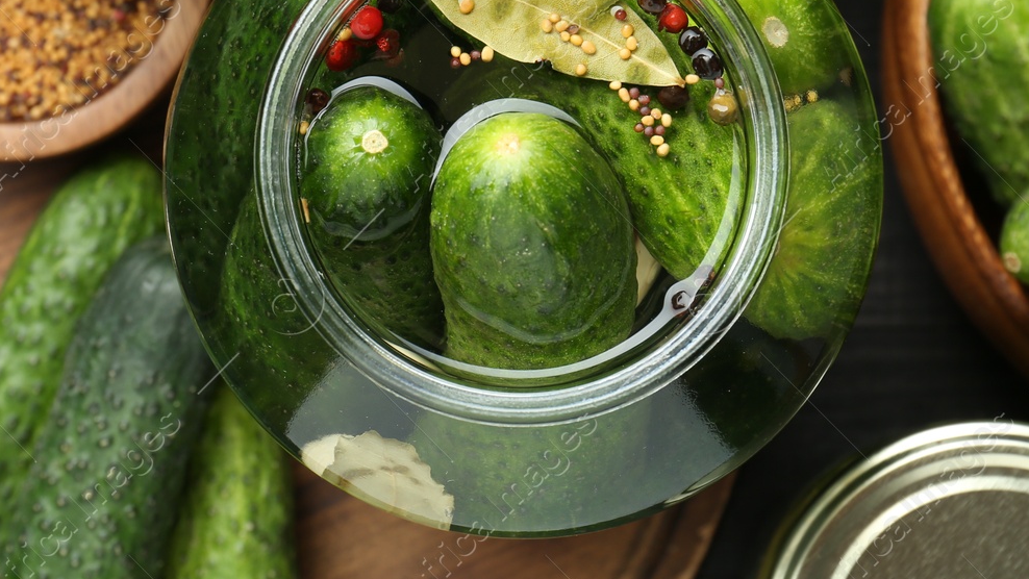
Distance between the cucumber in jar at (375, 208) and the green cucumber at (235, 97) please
0.038 m
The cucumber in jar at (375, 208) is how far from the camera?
0.266 m
